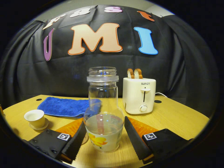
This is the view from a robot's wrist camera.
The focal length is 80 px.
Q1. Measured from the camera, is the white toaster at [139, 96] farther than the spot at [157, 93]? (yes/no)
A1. No.

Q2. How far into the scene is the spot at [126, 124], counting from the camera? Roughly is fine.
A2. I'd say 12 centimetres.

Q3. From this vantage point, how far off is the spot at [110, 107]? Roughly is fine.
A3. Looks like 9 centimetres.

